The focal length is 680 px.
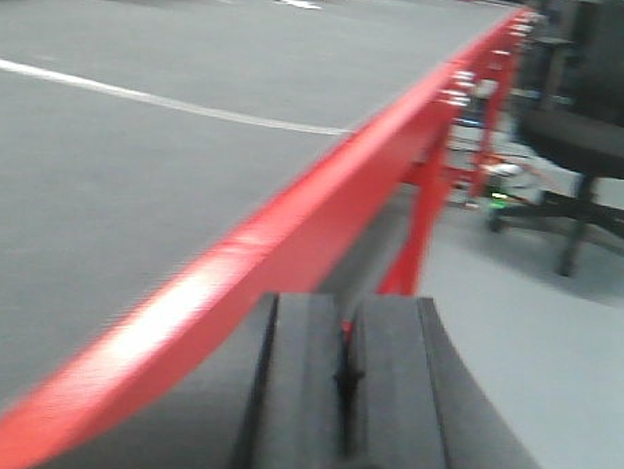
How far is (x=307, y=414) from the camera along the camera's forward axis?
8.9 cm

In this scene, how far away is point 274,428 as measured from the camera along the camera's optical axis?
8.7cm

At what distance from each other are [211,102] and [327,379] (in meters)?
0.702

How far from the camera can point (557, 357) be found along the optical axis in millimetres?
1886

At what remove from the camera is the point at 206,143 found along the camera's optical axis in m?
0.655

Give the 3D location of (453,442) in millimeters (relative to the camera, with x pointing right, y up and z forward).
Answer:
(17, -25, 82)

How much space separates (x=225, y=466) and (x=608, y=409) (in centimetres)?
183.3

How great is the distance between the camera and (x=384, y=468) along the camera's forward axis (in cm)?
7.9

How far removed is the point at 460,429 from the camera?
85 millimetres

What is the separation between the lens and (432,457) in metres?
0.080

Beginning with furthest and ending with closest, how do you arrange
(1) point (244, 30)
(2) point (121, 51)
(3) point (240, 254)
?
1. (1) point (244, 30)
2. (2) point (121, 51)
3. (3) point (240, 254)

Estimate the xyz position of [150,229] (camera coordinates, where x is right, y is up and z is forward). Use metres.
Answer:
(-0.112, 0.004, 0.473)

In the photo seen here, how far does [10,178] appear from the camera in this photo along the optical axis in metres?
0.525

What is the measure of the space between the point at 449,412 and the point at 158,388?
11.15 inches

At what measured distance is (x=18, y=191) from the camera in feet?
1.651

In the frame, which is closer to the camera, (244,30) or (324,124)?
(324,124)

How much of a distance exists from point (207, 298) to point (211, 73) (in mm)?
558

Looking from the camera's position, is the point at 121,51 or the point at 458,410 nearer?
the point at 458,410

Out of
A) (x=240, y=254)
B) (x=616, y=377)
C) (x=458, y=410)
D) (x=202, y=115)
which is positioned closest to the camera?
(x=458, y=410)

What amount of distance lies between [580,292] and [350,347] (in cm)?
232.7

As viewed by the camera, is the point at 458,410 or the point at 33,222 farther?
the point at 33,222

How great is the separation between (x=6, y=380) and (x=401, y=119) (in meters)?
0.587

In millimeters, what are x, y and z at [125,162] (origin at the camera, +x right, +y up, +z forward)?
(-163, 63, 593)
